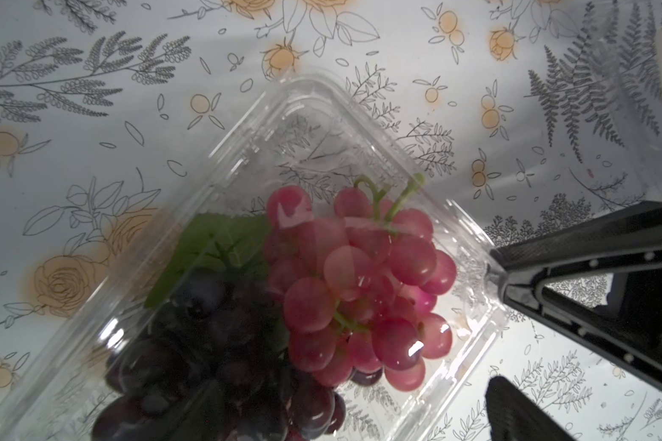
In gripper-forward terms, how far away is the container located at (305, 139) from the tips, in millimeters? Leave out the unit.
104
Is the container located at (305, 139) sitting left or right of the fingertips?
left
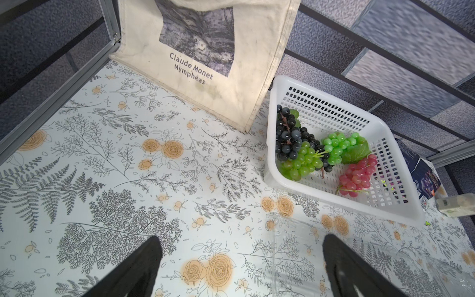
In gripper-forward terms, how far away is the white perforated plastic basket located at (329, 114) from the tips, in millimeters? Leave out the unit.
373
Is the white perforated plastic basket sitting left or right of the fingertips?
right
